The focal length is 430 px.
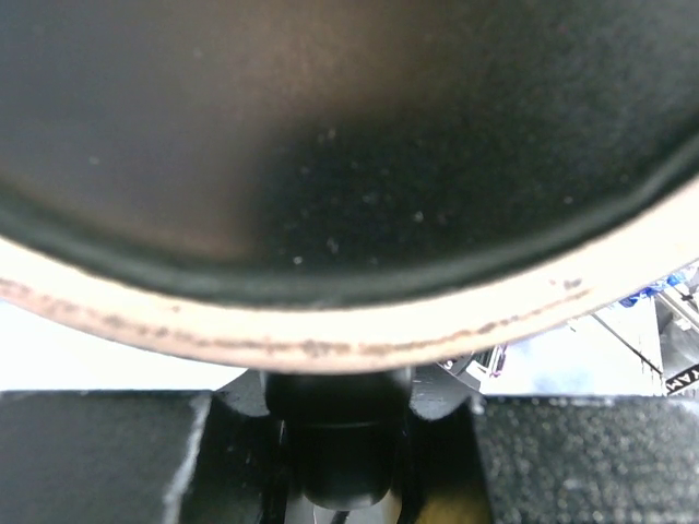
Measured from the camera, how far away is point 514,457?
0.100ft

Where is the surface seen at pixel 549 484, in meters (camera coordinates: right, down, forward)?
(0.014, 0.015, 0.029)

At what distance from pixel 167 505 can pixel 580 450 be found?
0.097 feet

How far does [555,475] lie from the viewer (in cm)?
3.0

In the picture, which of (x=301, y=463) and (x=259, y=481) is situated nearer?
(x=259, y=481)

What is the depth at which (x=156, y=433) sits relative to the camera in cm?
3.2

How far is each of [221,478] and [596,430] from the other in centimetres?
2.8

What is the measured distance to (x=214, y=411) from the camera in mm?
34

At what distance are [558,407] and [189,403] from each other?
29mm

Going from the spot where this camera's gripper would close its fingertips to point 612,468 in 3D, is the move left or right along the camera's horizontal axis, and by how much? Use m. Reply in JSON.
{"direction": "right", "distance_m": 0.020}

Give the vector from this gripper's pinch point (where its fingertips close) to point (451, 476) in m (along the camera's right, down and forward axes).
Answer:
(0.009, -0.003, -0.120)

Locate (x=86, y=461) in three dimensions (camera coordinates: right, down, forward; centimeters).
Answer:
(-1.9, 1.4, 3.1)

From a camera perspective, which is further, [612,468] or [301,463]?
[301,463]

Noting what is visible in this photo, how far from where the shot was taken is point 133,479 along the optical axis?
1.18 inches

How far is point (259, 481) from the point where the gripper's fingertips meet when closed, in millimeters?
117

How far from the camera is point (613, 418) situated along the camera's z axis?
1.33 inches

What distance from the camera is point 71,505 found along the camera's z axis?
0.096ft

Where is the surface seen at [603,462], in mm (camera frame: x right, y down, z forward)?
(18, 14, 31)

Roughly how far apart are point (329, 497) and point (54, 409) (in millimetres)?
47

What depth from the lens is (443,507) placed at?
0.029m

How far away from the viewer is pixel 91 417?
0.109ft
